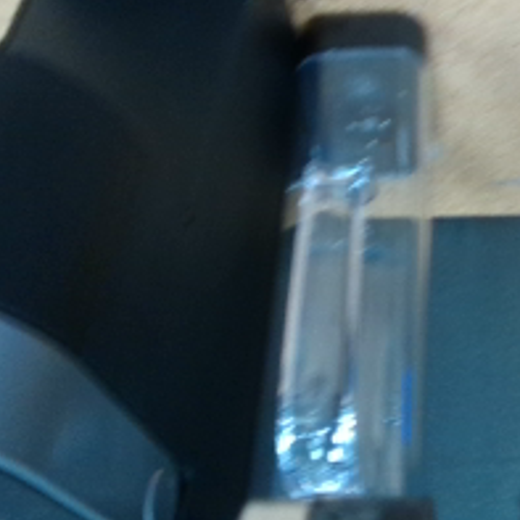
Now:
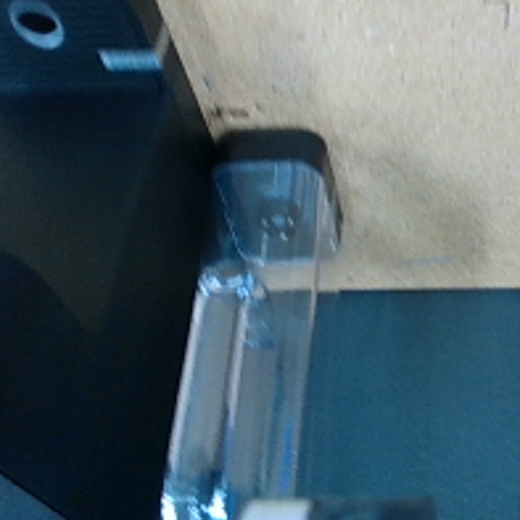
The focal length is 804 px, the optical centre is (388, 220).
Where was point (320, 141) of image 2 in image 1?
[424, 27]
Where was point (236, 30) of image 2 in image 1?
out of view
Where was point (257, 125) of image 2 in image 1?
[350, 8]
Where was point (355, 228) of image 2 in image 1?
[445, 141]
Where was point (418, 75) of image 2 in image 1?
out of view
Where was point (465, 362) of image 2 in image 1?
out of view
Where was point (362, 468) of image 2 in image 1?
[454, 411]
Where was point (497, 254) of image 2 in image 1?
out of view
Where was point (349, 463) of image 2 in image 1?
[439, 405]
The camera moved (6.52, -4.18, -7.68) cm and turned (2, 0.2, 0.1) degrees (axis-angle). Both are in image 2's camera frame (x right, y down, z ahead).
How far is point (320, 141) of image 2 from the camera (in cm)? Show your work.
Same point in image 1: (424, 27)
Lens distortion: small
Without the rotation = (424, 27) rotated by (-2, -0.2, -0.1) degrees = (421, 56)
Parallax in x = 421 - 320 = 101 px
Pixels from centre = 421 - 388 = 33 px
Depth = (focal length * move right - pixels from centre * move ahead) / parallax = (804 * 6.52 - 33 * (-7.68)) / 101 = (5242.08 - (-253.44)) / 101 = 5495.52 / 101 = 54.4 cm
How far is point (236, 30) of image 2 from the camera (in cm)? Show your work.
Same point in image 1: out of view, so can't triangulate
Depth ≈ 48.2 cm
